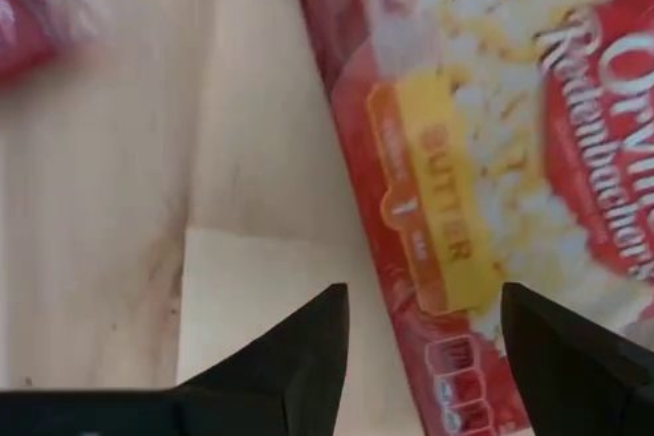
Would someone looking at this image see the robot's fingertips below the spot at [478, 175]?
yes
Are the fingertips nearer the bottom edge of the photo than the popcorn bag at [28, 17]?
yes
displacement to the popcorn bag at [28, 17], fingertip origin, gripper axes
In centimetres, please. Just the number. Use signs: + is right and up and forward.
(-9.0, 6.6, 0.7)
